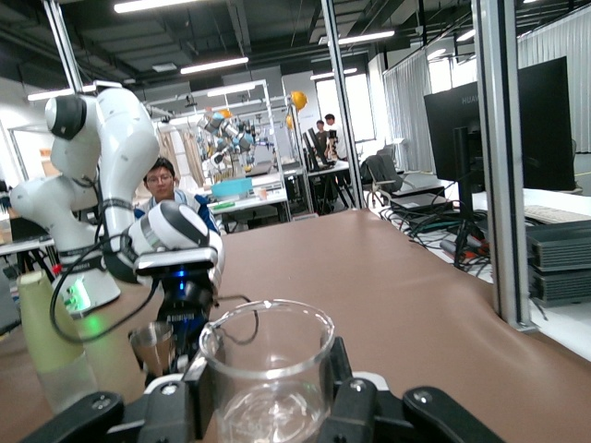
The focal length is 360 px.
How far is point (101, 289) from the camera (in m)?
1.046
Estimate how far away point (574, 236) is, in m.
0.636
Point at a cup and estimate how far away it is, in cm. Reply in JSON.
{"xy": [265, 351], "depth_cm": 16.5}
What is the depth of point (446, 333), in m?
0.606
